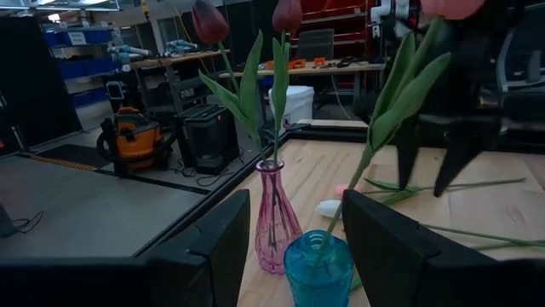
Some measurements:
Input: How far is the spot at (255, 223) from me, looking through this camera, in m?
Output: 0.468 m
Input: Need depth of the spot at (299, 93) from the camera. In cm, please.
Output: 254.8 cm
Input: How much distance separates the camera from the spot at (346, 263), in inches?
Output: 10.3 in
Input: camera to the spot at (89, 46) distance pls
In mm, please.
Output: 4034 mm
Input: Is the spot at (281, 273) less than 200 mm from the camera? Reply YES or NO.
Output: NO
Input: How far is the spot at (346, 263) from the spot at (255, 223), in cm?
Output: 23.1 cm
